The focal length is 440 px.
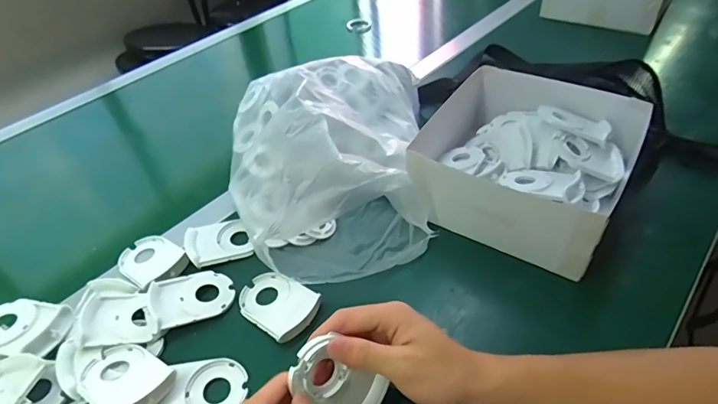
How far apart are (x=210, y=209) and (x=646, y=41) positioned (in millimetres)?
809

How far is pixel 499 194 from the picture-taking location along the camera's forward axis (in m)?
0.412

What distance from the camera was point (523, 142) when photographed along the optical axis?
514 millimetres

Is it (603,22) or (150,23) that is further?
(150,23)

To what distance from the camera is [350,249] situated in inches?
19.20

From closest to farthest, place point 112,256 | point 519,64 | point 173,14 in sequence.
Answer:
point 519,64
point 173,14
point 112,256

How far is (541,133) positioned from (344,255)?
267 mm

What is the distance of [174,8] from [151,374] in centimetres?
179.6

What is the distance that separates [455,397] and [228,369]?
20.6cm

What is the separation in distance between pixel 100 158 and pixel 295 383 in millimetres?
2267

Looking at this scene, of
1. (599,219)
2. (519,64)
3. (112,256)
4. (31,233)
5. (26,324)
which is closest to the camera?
(599,219)

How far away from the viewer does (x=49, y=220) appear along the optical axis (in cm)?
207.1

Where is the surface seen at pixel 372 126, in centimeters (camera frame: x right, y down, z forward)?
(1.6, -8.8, 51.2)

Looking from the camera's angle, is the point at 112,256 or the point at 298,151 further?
the point at 112,256

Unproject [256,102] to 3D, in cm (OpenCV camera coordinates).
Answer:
(-12.9, -12.5, 54.7)

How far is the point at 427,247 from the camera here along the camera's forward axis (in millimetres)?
471

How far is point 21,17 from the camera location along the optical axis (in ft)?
5.562

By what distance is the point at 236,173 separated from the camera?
0.515m

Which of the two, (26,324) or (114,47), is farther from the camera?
(114,47)

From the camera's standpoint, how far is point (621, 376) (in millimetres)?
300

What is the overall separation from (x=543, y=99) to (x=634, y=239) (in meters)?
0.201

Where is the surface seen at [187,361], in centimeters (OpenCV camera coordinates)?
(-15.8, 14.7, 40.3)

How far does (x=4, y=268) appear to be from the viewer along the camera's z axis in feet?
6.328
